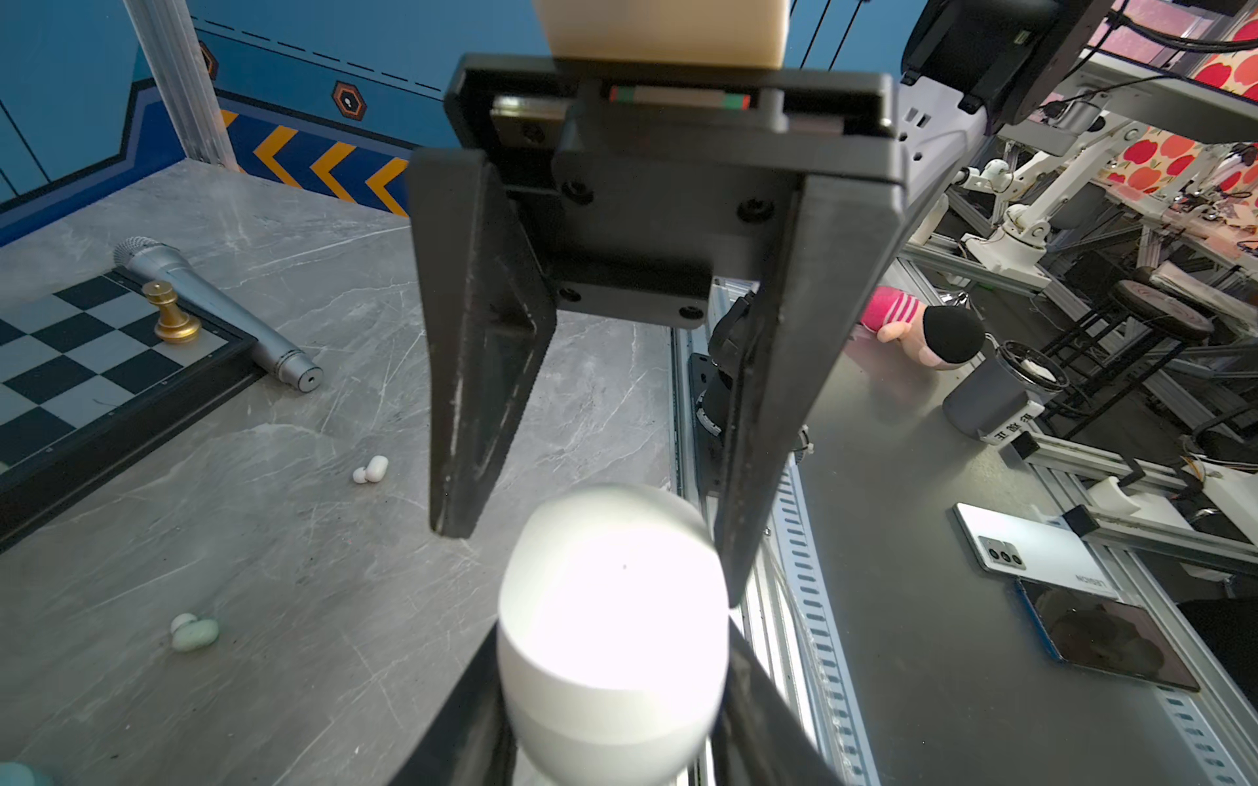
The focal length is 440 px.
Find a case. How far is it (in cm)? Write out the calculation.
Position in the image: (614, 614)
Edge pixels: (498, 634), (728, 634)
Size in pixels = 728 − 498 = 230 px
True size ≈ 3.8 cm
Distance from the camera = focal length × true size / size in pixels = 440 × 3.8 / 230 = 7.3 cm
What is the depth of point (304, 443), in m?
0.38
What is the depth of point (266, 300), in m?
0.48
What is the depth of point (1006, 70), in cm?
29.0
